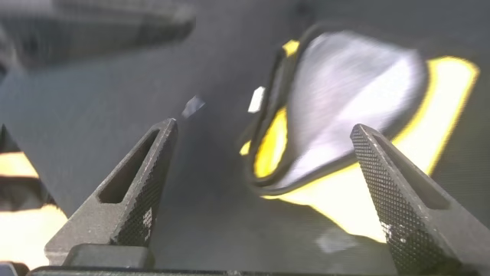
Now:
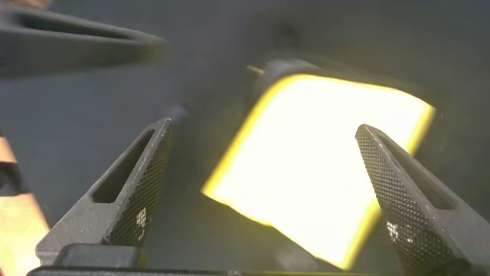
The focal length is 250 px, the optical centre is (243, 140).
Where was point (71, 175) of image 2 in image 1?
[92, 180]
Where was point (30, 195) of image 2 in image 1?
[55, 205]
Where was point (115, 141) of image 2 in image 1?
[133, 141]
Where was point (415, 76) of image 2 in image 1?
[447, 41]
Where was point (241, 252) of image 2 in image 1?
[277, 242]
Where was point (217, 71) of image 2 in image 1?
[232, 59]
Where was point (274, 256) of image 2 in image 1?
[312, 243]
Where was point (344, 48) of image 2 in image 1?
[366, 20]
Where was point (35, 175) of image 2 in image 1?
[56, 184]
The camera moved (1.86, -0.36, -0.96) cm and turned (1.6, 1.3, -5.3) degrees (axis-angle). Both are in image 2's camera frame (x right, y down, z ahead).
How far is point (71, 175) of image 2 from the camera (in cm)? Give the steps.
In image 1: (92, 180)
Lens distortion: small
With the camera's turn undone = (92, 180) rotated by (-1.6, -1.3, 5.3) degrees = (80, 173)
Disparity in x = 80 - 71 = 9 px, too small to triangulate
Depth by eye ≈ 32.2 cm
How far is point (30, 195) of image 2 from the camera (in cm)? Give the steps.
In image 1: (55, 205)
Lens distortion: small
With the camera's turn undone = (55, 205) rotated by (-1.6, -1.3, 5.3) degrees = (39, 195)
Disparity in x = 39 - 30 = 9 px, too small to triangulate
Depth by eye ≈ 33.9 cm
